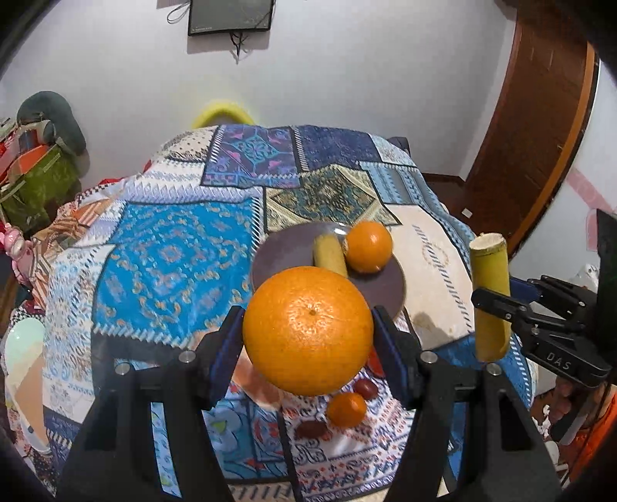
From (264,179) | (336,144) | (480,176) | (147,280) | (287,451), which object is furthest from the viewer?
(480,176)

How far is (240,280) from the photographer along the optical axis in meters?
0.274

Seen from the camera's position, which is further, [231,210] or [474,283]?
[231,210]

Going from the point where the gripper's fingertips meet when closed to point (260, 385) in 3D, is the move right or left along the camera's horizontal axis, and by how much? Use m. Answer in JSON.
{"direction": "left", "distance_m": 0.046}

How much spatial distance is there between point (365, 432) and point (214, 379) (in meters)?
0.195

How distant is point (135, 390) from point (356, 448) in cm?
20.7

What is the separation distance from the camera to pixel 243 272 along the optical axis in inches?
11.13

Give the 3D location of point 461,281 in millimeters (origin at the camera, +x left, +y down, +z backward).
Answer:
(-247, 53, -328)

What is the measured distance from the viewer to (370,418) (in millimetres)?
186

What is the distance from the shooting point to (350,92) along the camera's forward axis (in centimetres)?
115.4

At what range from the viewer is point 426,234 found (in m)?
0.390

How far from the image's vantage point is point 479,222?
62.09 inches

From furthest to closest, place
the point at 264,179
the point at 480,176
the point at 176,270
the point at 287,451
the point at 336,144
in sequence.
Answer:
the point at 480,176
the point at 336,144
the point at 264,179
the point at 176,270
the point at 287,451

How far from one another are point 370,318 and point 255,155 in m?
0.488

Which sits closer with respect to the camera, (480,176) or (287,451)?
(287,451)

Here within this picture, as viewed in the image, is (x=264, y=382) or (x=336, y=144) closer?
(x=264, y=382)

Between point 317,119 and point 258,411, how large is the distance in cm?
140.7

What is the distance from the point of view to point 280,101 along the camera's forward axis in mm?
1111

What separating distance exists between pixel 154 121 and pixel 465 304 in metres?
1.470

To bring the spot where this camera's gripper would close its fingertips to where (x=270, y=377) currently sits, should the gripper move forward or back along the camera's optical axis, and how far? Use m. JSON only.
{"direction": "back", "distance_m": 0.041}

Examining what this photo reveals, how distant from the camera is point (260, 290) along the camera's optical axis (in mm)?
105

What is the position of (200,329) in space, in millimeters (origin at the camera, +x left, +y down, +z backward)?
(120, 88, -231)

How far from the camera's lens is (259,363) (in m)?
0.090

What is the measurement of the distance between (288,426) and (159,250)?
264 millimetres

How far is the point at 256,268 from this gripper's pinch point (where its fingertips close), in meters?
0.164

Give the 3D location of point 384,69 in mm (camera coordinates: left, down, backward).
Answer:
(-450, -1072, -1069)

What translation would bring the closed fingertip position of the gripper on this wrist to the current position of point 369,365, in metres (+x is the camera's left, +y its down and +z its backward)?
(-0.064, 0.089, -0.095)
